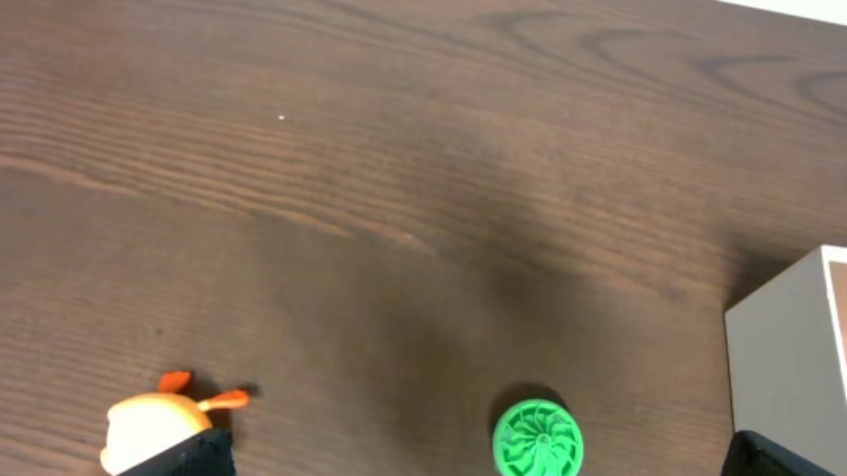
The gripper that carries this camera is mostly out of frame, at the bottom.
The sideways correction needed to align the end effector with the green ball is 1.5 inches to the right.
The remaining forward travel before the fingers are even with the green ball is 5.9 inches.
